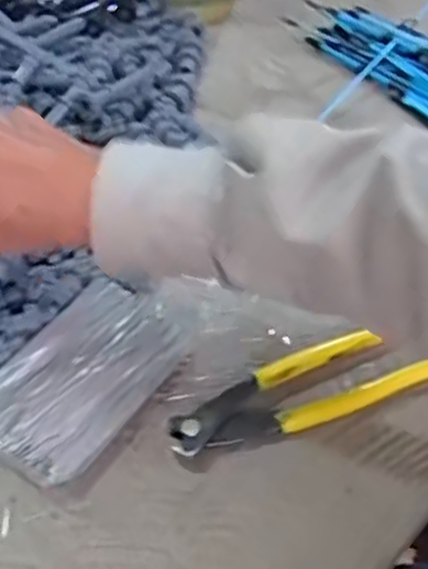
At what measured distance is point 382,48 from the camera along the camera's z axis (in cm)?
62.5

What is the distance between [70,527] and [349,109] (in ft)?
1.292

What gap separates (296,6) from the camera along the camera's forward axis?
2.218 feet

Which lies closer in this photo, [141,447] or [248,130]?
[248,130]

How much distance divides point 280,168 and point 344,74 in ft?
1.149

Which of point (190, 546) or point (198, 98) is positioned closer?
point (190, 546)

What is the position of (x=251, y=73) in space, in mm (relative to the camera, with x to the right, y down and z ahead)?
(33, -187, 665)

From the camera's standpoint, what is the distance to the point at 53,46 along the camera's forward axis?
615 millimetres

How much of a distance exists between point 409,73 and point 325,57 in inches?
3.16

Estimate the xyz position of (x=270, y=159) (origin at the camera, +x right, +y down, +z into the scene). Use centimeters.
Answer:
(2.4, -5.4, 32.2)

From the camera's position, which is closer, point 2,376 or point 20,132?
point 20,132

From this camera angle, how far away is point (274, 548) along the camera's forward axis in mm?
358

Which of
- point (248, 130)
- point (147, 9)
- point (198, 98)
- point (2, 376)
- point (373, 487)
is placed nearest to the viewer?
point (248, 130)

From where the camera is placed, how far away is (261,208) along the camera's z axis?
0.316 metres

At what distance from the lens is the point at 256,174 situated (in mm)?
318

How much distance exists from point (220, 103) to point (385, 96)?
135 mm

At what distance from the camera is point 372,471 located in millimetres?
384

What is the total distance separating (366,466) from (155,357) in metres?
0.143

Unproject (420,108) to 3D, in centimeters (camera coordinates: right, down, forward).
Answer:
(16.3, -13.8, 58.8)

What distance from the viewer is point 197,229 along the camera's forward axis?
0.346m

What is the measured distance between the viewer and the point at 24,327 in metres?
0.452

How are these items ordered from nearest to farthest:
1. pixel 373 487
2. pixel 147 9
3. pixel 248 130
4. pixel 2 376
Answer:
pixel 248 130 → pixel 373 487 → pixel 2 376 → pixel 147 9

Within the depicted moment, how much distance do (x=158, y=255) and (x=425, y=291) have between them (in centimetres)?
12.7
